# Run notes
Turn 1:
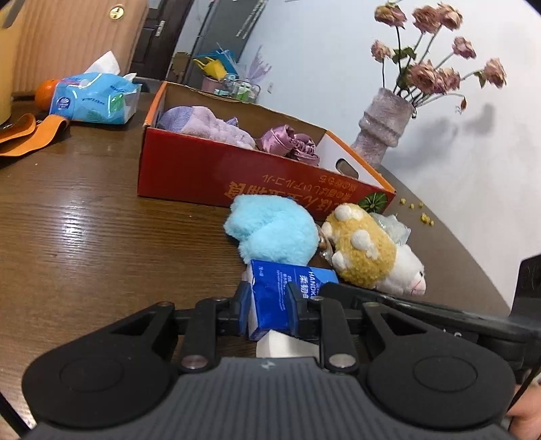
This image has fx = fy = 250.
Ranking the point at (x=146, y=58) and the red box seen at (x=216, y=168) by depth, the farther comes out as the point at (x=146, y=58).
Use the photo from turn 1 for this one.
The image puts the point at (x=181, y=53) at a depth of 3.12 m.
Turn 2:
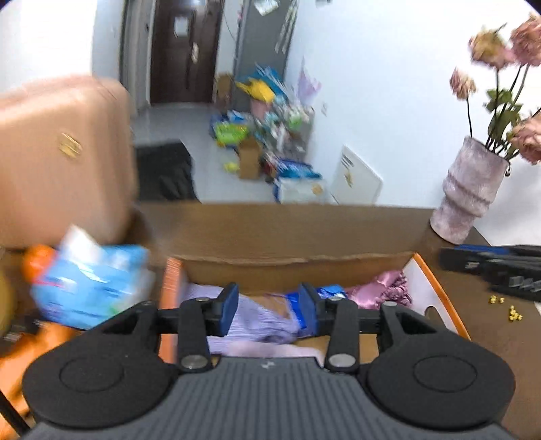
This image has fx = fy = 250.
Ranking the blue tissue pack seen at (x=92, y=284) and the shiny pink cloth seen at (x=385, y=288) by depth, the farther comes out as the shiny pink cloth.
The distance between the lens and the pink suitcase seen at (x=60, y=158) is 0.22 m.
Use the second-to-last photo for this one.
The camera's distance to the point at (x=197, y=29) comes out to 3.16 m.
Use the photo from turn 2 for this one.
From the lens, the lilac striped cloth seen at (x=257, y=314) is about 0.25 m away.
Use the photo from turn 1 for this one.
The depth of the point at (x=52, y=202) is 0.16 m.
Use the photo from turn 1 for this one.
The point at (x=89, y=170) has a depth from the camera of 0.21 m.
